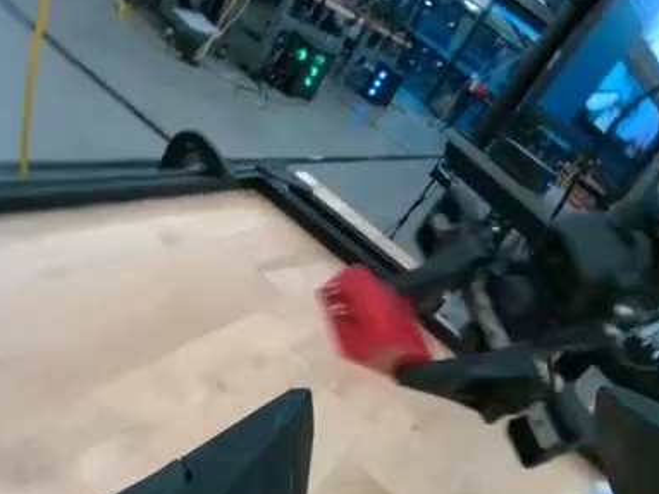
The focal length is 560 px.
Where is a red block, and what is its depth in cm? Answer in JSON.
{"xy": [379, 336], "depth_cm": 27.5}
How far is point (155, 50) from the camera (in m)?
3.595
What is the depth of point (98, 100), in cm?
259.4
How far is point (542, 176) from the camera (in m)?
1.099
